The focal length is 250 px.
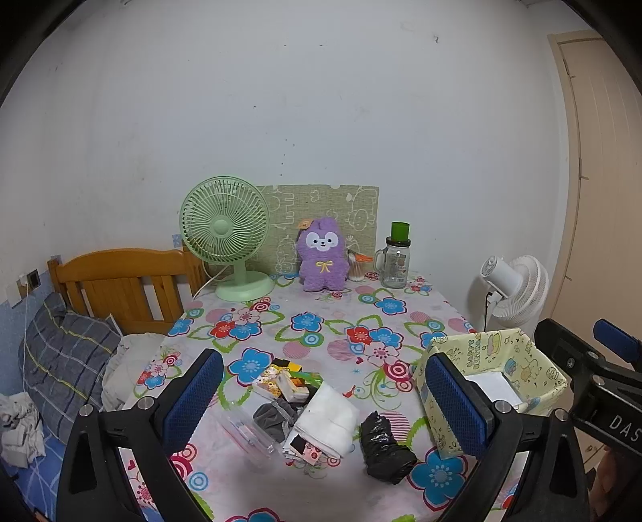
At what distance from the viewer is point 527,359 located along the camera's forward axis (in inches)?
11.28

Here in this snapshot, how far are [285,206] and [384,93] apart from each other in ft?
1.612

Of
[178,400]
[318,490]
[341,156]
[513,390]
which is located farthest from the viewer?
[341,156]

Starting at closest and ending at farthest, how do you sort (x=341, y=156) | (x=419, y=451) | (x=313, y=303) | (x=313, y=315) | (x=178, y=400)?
1. (x=178, y=400)
2. (x=419, y=451)
3. (x=313, y=315)
4. (x=313, y=303)
5. (x=341, y=156)

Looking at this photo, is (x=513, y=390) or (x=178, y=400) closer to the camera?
(x=178, y=400)

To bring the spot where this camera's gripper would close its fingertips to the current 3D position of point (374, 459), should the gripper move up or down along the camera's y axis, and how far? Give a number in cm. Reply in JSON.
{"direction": "down", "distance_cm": 17.3}

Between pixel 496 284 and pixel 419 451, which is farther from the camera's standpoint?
pixel 496 284

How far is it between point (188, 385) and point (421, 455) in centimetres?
30.7

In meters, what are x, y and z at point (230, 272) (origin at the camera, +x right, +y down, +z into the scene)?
(-0.314, -0.026, 0.790)

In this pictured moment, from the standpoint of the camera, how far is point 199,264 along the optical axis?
0.725 meters

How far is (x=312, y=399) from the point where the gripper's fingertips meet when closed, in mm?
198

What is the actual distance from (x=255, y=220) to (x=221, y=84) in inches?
19.67

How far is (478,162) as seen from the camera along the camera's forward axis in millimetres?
701

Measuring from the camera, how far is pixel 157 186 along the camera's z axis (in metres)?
0.642

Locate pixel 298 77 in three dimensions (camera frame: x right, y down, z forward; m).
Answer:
(-0.076, -0.613, 0.559)

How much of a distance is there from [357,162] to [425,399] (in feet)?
2.152

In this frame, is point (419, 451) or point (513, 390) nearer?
point (419, 451)

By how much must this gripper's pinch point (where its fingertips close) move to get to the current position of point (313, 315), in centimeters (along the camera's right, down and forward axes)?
(-2.2, 4.6, 44.0)

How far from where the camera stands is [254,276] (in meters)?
0.719

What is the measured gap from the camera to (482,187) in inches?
29.06

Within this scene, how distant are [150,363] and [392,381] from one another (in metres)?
0.455

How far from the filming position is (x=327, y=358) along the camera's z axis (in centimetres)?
43.5

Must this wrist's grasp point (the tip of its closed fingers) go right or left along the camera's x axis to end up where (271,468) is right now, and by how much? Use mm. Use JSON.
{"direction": "left", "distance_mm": 63}

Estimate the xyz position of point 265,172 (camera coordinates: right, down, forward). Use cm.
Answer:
(-17.4, -32.2, 67.8)

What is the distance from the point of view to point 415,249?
81.6cm

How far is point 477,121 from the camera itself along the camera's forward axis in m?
0.634

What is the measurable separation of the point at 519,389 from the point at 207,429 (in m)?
0.497
